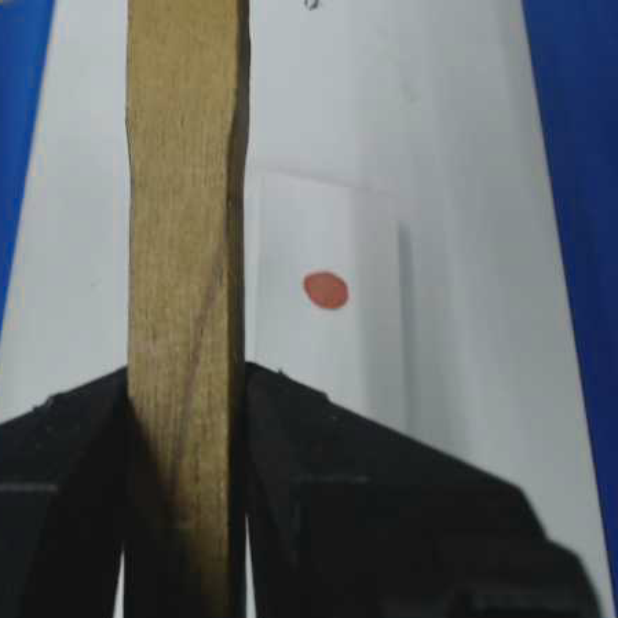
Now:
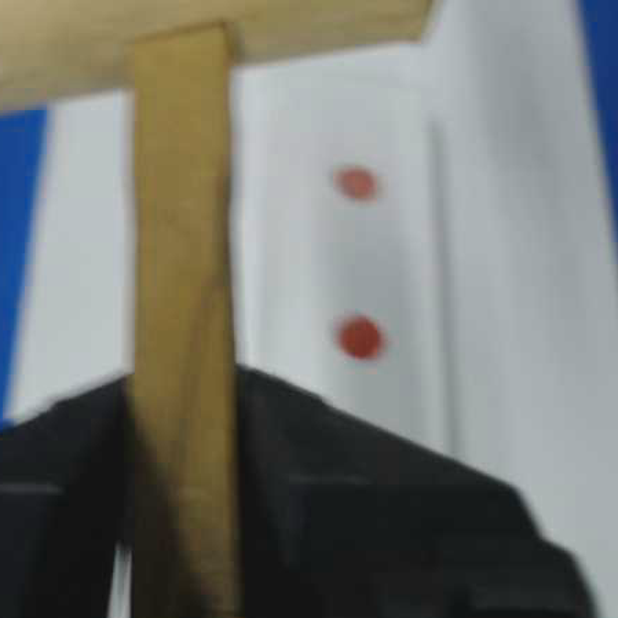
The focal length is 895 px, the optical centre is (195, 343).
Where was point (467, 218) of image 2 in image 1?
[435, 324]
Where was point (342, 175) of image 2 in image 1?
[313, 282]
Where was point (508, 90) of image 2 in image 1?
[480, 193]
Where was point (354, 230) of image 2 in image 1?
[323, 340]
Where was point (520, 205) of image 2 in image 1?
[489, 313]
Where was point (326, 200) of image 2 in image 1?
[296, 308]
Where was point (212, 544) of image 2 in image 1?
moved
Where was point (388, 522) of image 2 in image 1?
on the gripper
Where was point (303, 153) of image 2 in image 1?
[275, 258]
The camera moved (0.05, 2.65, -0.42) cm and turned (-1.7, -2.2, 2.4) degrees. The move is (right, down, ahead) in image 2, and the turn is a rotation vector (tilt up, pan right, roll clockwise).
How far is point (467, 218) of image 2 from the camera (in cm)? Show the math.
Match in image 1: (435, 324)
Lens distortion: small
Corrected for the turn = (435, 324) rotated by (1.7, 2.2, -2.4) degrees = (471, 286)
Disparity in y = 286 − 218 = 68 px
Pixels from centre = 286 − 343 = -57 px
Depth = (focal length × move down − pixels from centre × move ahead) ÷ disparity = (895 × 2.65 − (-57) × (-0.42)) ÷ 68 = (2371.75 − 23.94) ÷ 68 = 2347.81 ÷ 68 = 34.5 cm
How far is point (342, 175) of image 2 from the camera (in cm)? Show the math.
Match in image 1: (313, 282)
Lens distortion: small
Corrected for the turn = (313, 282) rotated by (1.7, 2.2, -2.4) degrees = (345, 249)
Disparity in y = 249 − 175 = 74 px
Pixels from centre = 249 − 343 = -94 px
Depth = (focal length × move down − pixels from centre × move ahead) ÷ disparity = (895 × 2.65 − (-94) × (-0.42)) ÷ 74 = (2371.75 − 39.48) ÷ 74 = 2332.27 ÷ 74 = 31.5 cm
